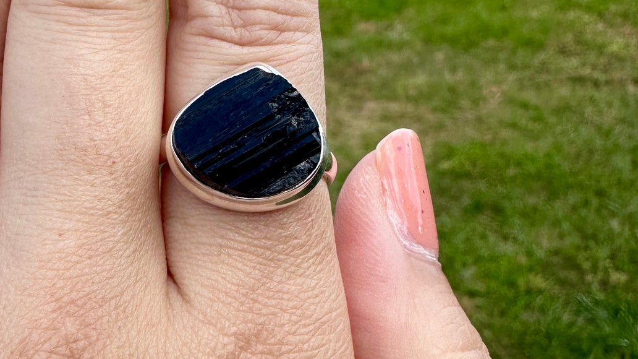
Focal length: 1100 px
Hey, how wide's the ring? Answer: 0.019 m.
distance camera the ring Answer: 0.123 m.
